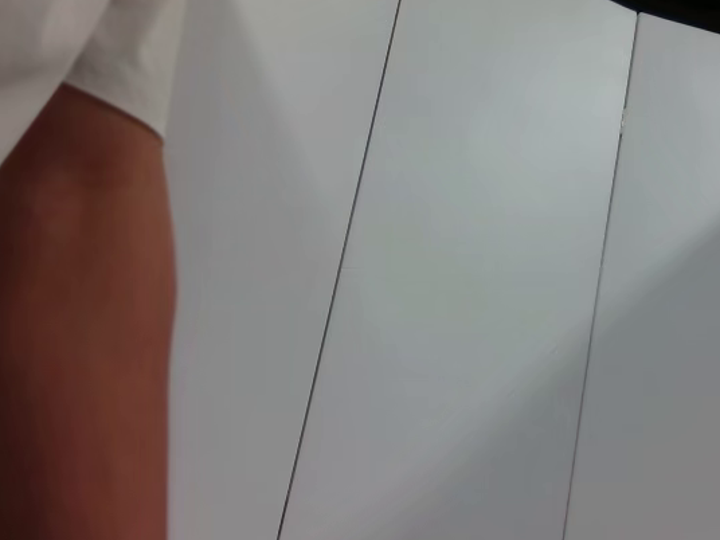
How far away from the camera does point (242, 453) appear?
0.939 m

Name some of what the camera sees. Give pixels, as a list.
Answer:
- bare forearm (70,370)

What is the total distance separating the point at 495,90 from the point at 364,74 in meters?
0.191

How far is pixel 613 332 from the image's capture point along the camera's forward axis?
1119mm

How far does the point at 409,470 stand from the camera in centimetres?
99.9

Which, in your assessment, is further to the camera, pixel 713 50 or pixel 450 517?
pixel 713 50

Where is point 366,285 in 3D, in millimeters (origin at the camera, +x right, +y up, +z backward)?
(8, -20, -1035)

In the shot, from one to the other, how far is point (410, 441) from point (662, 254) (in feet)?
1.529

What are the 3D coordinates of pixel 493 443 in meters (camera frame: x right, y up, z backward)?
(0.171, -0.223, -1.039)

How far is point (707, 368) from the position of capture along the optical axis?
113.2 cm

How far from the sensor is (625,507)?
1.057 m

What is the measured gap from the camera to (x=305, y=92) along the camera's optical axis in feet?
3.538

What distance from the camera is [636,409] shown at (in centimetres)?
109.8

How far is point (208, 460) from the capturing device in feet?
3.038

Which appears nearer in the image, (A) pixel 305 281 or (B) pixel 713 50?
(A) pixel 305 281

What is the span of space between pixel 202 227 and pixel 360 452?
1.090 feet

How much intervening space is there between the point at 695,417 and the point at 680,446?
0.048 m
